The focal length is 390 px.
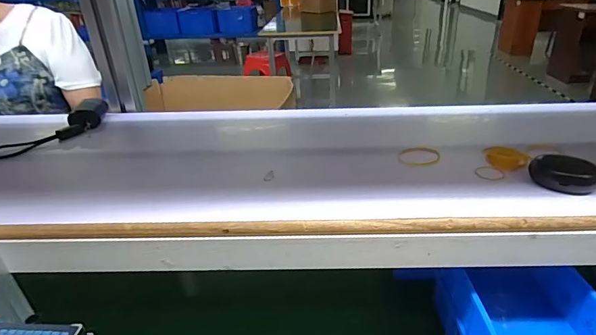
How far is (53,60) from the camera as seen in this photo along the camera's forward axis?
112.5cm

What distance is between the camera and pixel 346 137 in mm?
609

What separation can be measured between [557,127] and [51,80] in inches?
47.37

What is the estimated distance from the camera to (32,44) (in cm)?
109.7

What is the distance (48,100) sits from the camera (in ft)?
3.728

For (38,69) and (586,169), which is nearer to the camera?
(586,169)

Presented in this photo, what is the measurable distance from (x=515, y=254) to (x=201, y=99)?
1.865 m

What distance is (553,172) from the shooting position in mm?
375

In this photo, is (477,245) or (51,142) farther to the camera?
(51,142)

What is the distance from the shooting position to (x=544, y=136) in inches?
21.47

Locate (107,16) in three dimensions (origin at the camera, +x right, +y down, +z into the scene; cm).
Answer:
(-26.8, -21.4, 59.1)

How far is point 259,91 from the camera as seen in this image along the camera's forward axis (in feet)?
6.381

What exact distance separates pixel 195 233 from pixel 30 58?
3.297 feet

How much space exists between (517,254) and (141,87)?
604 mm

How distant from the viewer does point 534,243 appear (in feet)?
1.194

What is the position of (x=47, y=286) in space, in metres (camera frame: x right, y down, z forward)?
(-0.375, 0.181, 0.624)

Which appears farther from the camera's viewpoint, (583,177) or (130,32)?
(130,32)

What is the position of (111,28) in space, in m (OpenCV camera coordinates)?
(-0.265, -0.200, 0.597)

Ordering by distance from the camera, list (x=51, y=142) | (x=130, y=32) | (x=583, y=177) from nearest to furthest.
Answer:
(x=583, y=177) < (x=51, y=142) < (x=130, y=32)

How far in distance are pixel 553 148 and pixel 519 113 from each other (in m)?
0.116

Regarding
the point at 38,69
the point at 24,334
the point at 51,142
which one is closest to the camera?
the point at 24,334

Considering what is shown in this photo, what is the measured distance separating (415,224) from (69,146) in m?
0.468

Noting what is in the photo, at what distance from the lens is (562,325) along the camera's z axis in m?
0.417
